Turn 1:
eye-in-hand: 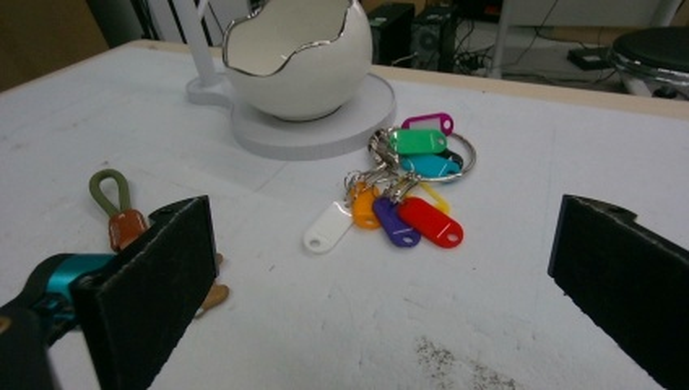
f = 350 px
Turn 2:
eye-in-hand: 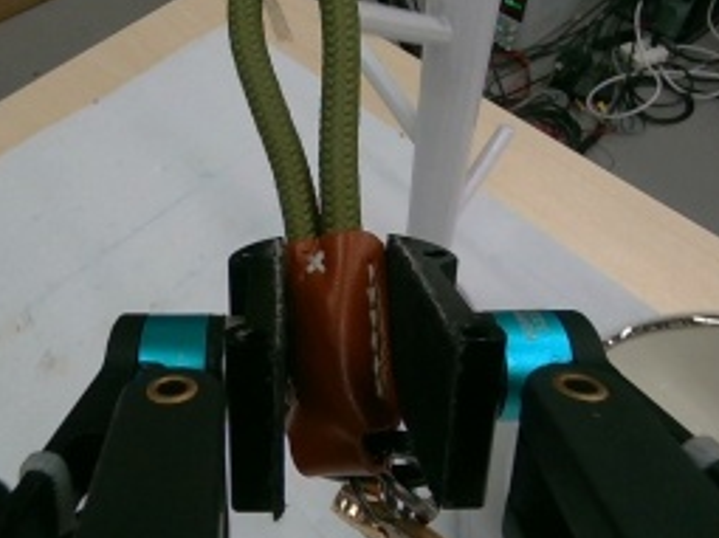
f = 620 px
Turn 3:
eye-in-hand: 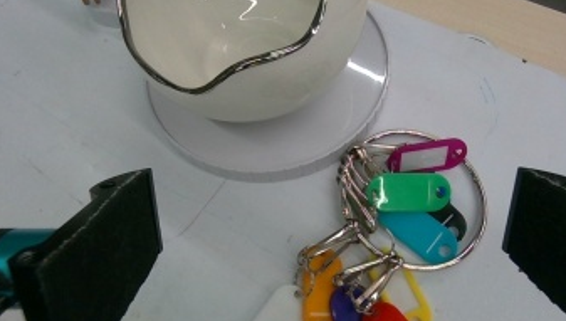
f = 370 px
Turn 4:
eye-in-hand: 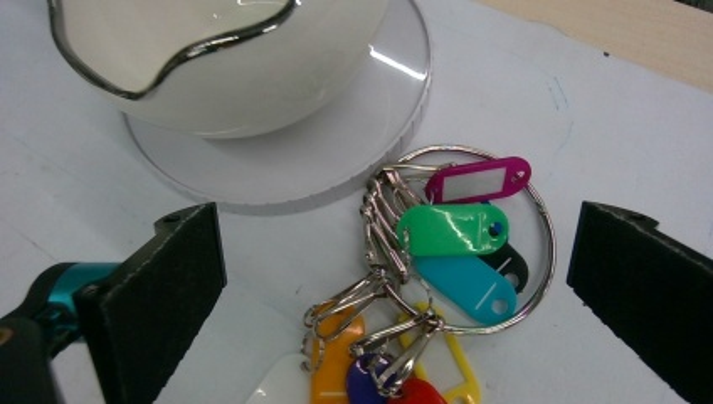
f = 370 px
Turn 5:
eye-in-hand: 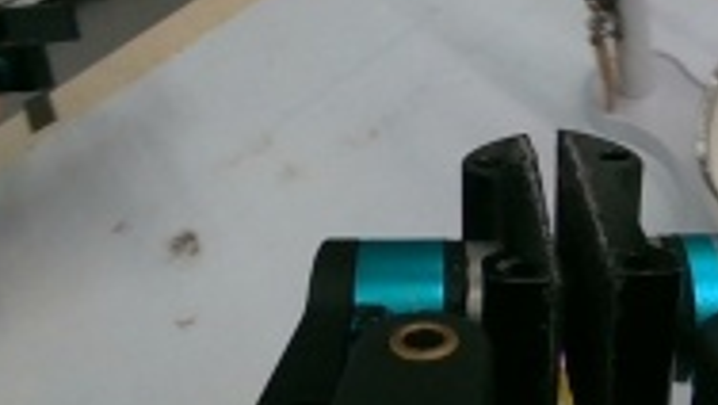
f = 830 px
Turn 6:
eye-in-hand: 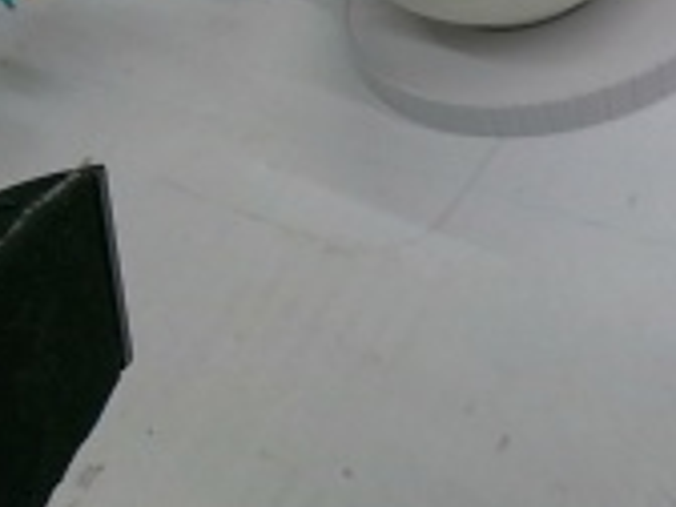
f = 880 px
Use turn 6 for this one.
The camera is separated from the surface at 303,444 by 26.2 cm.
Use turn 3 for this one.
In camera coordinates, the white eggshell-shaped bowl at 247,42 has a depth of 25.5 cm.
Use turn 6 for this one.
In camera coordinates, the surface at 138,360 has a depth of 30.3 cm.
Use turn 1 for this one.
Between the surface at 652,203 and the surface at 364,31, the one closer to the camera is the surface at 652,203.
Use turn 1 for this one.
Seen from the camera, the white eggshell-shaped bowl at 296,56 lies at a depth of 26.2 cm.
